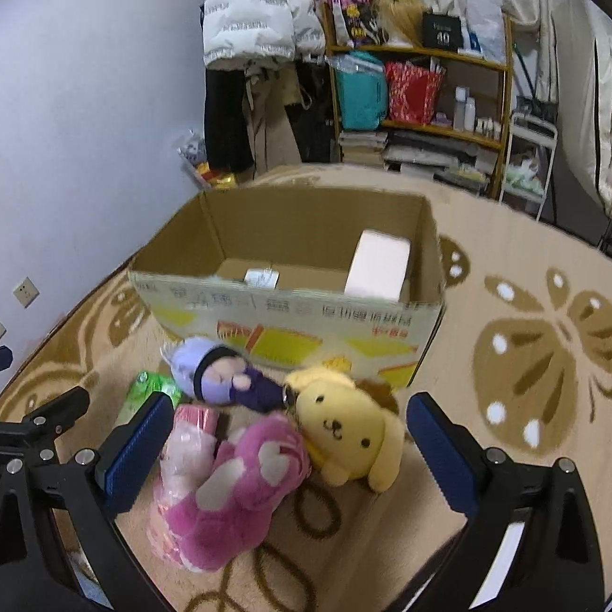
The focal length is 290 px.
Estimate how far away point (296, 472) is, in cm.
14.6
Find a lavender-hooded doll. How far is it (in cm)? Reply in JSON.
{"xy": [209, 370], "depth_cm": 20.9}
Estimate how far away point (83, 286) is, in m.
0.98
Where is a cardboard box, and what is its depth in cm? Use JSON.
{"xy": [303, 232], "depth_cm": 31.3}
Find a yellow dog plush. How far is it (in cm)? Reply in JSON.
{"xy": [355, 438], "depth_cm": 18.1}
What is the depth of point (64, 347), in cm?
32.8
